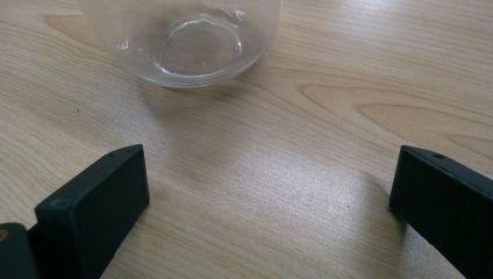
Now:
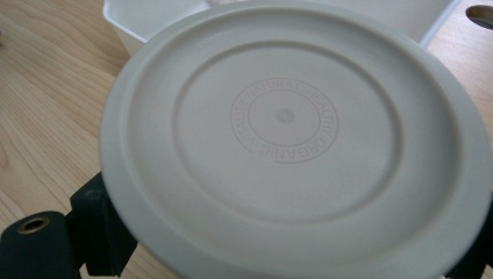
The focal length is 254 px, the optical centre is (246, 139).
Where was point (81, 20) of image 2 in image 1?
out of view
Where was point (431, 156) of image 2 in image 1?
out of view
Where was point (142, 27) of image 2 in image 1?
out of view
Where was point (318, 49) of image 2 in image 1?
out of view
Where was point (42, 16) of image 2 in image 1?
out of view
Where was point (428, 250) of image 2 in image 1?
out of view
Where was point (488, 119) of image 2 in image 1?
out of view
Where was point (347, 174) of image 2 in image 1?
out of view
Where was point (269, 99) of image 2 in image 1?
out of view
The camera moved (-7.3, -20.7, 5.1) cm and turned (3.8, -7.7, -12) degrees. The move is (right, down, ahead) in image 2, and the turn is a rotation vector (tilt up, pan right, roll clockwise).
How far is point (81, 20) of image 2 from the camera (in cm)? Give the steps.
In image 1: out of view, so can't triangulate
Estimated depth ≈ 29.0 cm
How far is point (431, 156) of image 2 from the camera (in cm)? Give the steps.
In image 1: out of view, so can't triangulate
Estimated depth ≈ 7.0 cm
